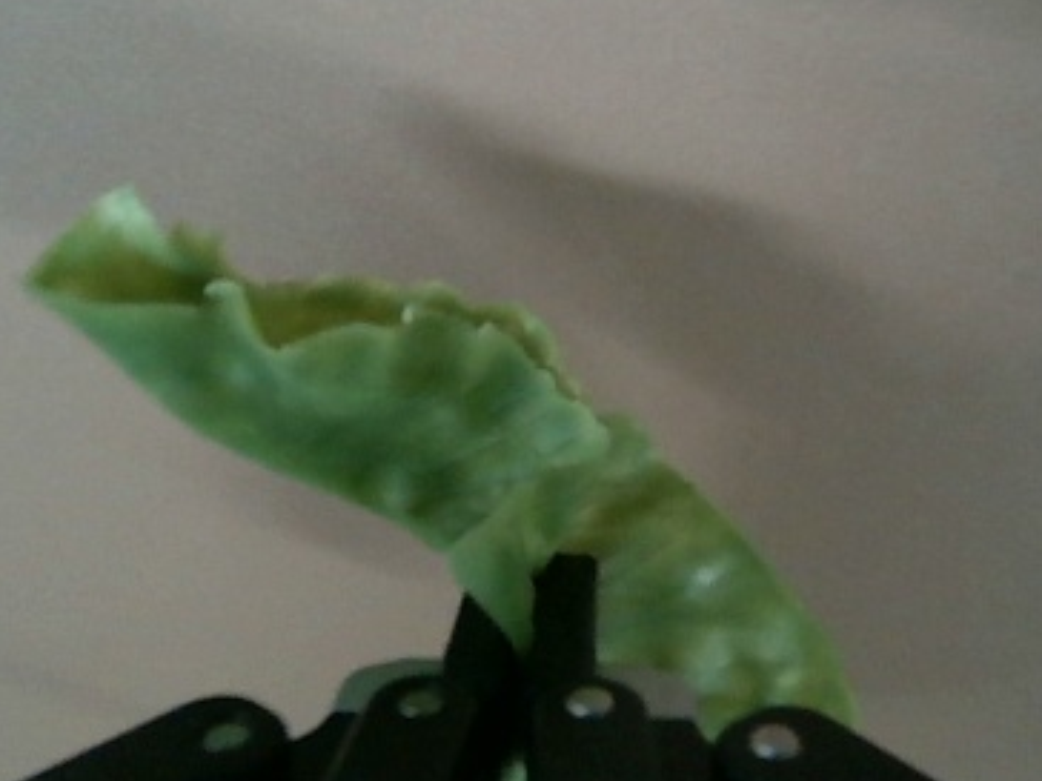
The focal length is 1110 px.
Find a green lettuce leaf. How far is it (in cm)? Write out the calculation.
Position in the image: (425, 404)
Edge pixels: (104, 199), (849, 697)
Size in pixels = √((849 - 104)² + (697 - 199)²) = 896 px
True size ≈ 13.2 cm
Depth = focal length · true size / size in pixels = 1110 · 13.2 / 896 = 16.4 cm
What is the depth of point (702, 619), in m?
0.162
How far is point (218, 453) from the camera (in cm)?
26.2
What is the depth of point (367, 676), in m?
0.139
